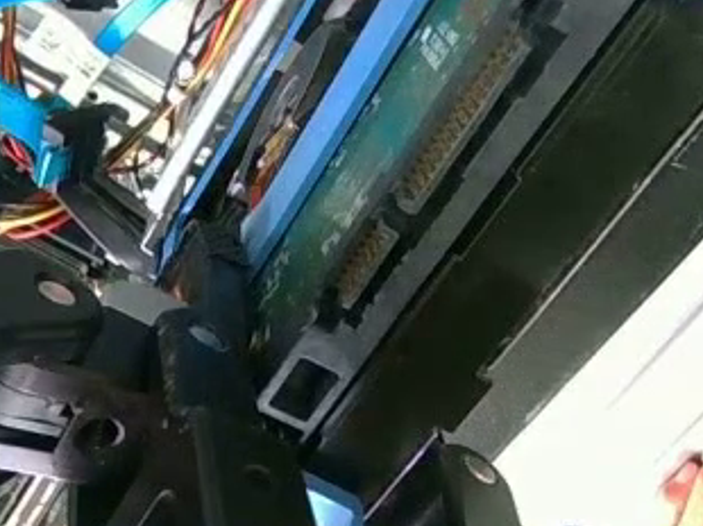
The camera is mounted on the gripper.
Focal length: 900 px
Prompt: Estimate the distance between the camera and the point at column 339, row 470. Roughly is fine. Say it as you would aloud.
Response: Fourteen centimetres.

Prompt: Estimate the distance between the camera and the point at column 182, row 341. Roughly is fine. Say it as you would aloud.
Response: Twelve centimetres.

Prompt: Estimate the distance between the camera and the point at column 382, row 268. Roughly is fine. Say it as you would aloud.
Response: Thirteen centimetres.

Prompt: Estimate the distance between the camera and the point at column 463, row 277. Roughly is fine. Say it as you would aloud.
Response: Thirteen centimetres.

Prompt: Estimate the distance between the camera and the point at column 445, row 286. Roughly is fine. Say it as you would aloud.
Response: Thirteen centimetres.

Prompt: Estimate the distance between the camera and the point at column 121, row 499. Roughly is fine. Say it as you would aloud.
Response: Ten centimetres.

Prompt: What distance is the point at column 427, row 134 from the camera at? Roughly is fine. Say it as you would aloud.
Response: Thirteen centimetres.

